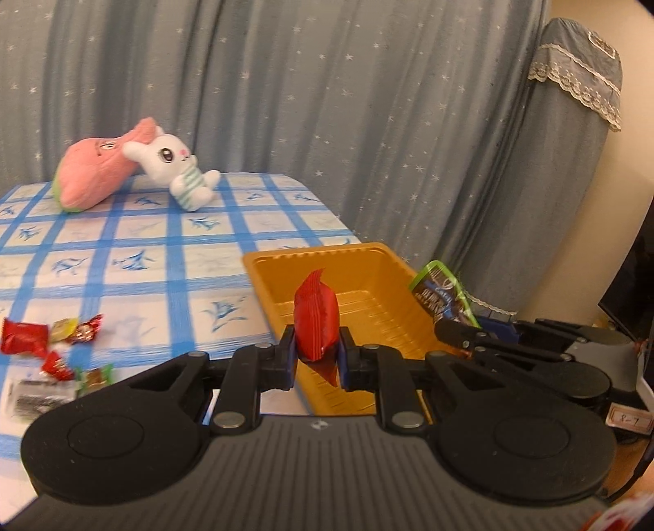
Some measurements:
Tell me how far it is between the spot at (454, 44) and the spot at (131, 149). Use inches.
41.0 inches
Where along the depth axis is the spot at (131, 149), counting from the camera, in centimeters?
41.5 centimeters
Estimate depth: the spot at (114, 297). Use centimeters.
31.0 centimeters
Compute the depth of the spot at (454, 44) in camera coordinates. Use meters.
0.796 meters
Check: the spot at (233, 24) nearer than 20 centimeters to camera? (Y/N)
N
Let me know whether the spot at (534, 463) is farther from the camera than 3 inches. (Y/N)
N
